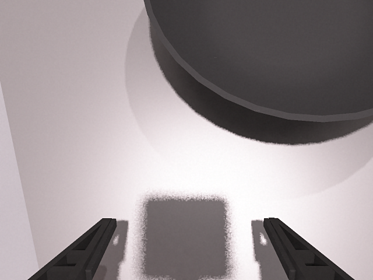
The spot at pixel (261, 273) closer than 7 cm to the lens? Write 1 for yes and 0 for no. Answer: 0
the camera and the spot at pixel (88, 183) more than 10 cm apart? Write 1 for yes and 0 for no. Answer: 1
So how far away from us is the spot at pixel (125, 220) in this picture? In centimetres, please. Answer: 17.2
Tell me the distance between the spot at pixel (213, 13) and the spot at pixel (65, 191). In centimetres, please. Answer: 14.4
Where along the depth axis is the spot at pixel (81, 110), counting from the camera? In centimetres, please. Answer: 18.9
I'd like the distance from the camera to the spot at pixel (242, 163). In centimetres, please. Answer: 17.6
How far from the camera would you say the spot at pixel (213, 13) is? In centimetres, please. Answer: 19.4
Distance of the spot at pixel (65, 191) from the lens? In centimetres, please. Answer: 17.8
